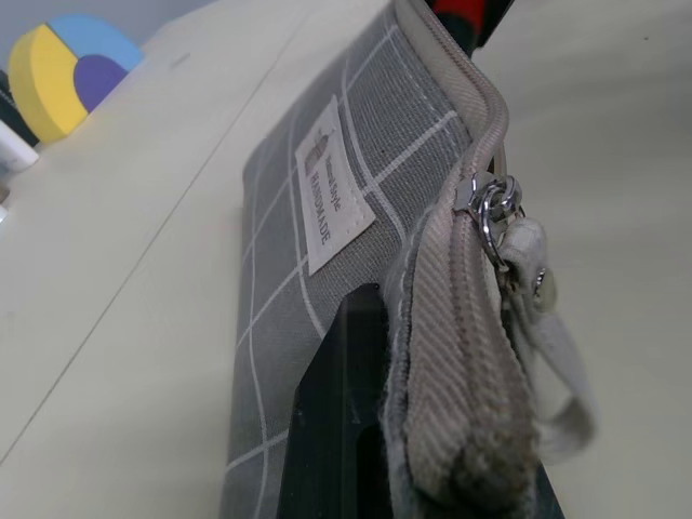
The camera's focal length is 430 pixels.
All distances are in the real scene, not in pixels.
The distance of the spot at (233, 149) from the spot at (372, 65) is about 18.6 cm.
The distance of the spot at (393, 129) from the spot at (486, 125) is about 2.9 cm.
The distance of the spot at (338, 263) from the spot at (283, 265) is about 3.7 cm.
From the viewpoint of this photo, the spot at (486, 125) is 9.0 cm away.
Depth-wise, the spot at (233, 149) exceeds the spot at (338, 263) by 17.7 cm.
